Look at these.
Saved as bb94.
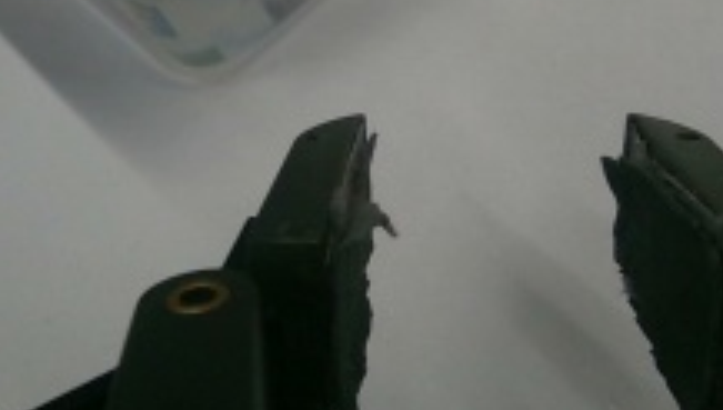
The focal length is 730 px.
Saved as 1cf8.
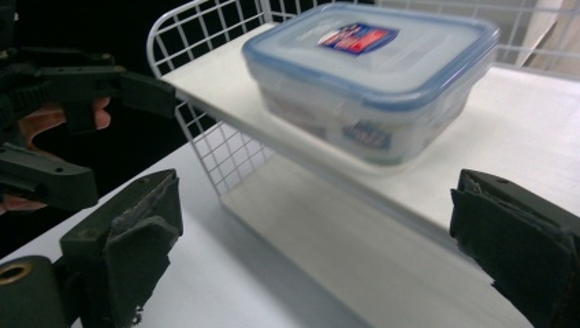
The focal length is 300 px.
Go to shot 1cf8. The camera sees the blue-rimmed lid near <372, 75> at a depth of 14 centimetres.
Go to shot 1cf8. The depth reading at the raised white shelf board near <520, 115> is 17 centimetres.
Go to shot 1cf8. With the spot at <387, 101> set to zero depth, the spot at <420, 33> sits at 4 centimetres.
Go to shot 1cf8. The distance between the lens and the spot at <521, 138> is 16 centimetres.
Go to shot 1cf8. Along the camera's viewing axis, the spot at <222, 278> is 35 centimetres out.
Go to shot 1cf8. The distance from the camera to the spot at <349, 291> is 30 centimetres.
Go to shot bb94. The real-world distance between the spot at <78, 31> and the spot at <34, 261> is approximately 6 centimetres.
